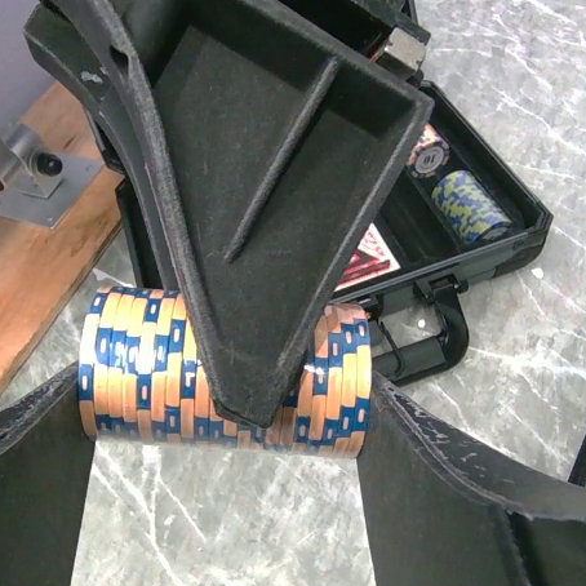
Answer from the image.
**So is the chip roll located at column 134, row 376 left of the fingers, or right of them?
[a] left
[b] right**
[a]

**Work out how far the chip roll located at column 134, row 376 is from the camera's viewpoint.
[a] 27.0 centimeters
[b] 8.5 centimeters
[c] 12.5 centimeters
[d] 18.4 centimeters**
[c]

